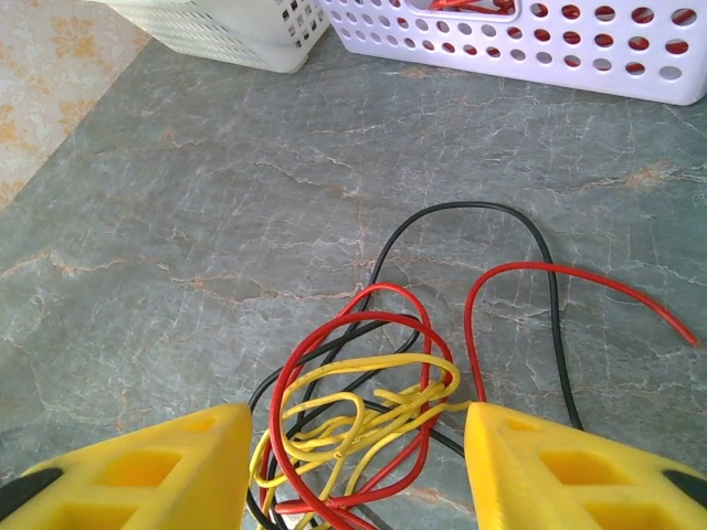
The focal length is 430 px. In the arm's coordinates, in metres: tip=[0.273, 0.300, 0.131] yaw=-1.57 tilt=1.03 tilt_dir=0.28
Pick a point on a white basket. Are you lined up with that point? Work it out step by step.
White basket: pixel (634, 49)
Where the gripper would land if lowered vertically: (469, 462)
Error right in the picture ≈ 0.105 m
Error up in the picture ≈ 0.165 m
Picture right, in the arm's axes = (cos(yaw), sin(yaw)) = (cos(-1.57), sin(-1.57)) = (0.001, -1.000)
Picture up, in the arm's axes = (-sin(yaw), cos(yaw)) = (1.000, 0.001)
Move = error right × picture right + error up × picture up = 0.105 × (0.001, -1.000) + 0.165 × (1.000, 0.001) = (0.165, -0.105) m
Goal = tip + move = (0.273, 0.300) + (0.165, -0.105) = (0.438, 0.195) m
Distance to move = √(0.165² + (-0.105)²) = 0.196 m
Lined up (within 0.02 m)? 0.196 ≥ 0.02, so no
